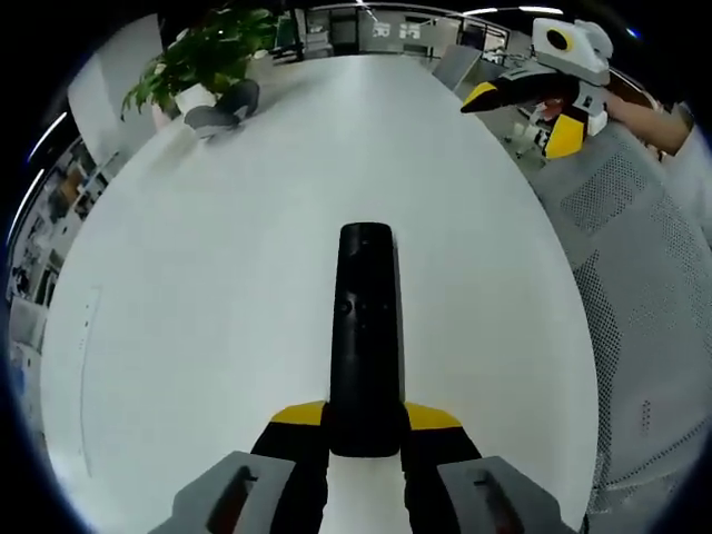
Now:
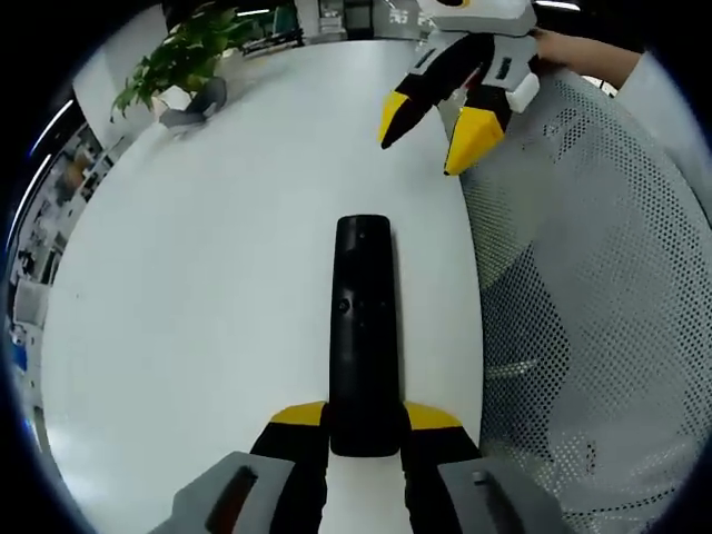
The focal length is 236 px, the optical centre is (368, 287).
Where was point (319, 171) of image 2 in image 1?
[433, 189]
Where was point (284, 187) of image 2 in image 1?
[403, 202]
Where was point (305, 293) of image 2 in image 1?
[476, 312]
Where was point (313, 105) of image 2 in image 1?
[375, 117]
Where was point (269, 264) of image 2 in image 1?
[428, 285]
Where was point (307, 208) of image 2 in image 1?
[442, 227]
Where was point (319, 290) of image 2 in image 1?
[488, 309]
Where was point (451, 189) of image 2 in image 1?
[540, 215]
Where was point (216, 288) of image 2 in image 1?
hidden
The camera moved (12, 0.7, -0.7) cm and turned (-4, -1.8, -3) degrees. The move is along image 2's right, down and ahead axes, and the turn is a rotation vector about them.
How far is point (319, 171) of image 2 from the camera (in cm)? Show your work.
In image 1: (433, 189)
Lens distortion: too large to triangulate
Depth ~ 20.2 cm
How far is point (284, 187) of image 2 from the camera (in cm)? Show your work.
In image 1: (403, 202)
Lens distortion: too large to triangulate
Depth ~ 19.6 cm
